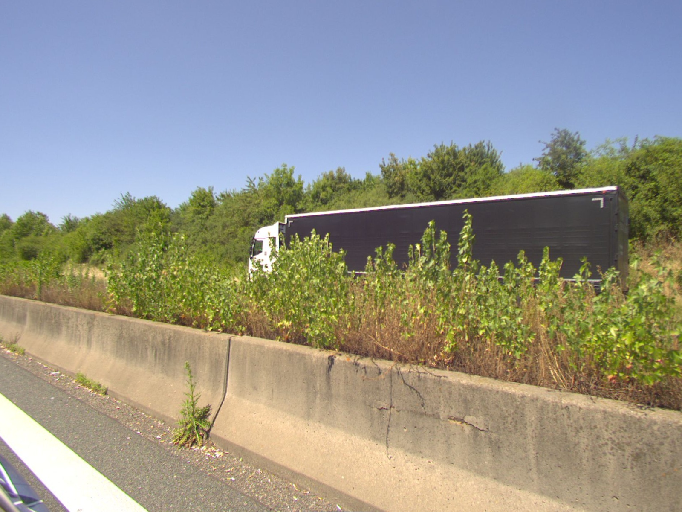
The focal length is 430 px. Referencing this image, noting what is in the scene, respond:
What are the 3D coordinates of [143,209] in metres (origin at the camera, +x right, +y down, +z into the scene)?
(-28.79, -6.55, 61.74)

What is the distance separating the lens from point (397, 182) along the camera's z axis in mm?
32937

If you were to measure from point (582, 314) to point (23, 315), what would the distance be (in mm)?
8632

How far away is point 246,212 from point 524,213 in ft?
113

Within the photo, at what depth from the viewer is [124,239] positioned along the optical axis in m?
58.7

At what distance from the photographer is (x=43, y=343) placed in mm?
6639

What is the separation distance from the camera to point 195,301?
4.21 metres

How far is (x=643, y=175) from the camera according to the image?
22.5 meters

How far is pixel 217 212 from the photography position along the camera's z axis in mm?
49455

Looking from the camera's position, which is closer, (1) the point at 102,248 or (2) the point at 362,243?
(2) the point at 362,243

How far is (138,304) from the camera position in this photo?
4.98 m

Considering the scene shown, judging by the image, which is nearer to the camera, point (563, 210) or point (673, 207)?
point (673, 207)

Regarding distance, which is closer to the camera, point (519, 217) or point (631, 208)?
point (631, 208)

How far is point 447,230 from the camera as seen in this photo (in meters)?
2.94

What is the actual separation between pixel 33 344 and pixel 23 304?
1.28 m

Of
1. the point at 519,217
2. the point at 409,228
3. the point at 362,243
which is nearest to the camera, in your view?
the point at 519,217

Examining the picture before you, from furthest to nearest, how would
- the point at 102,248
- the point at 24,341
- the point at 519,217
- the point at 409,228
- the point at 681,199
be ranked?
1. the point at 102,248
2. the point at 409,228
3. the point at 519,217
4. the point at 681,199
5. the point at 24,341

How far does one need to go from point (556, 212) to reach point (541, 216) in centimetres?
44

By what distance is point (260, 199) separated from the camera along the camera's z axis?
44137 millimetres

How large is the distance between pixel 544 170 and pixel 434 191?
832 centimetres

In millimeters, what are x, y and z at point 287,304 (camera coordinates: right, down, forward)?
(-639, 556, 5012)

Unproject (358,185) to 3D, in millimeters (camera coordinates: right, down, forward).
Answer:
(1880, -7341, 45510)

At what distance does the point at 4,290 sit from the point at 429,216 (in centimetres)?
1000
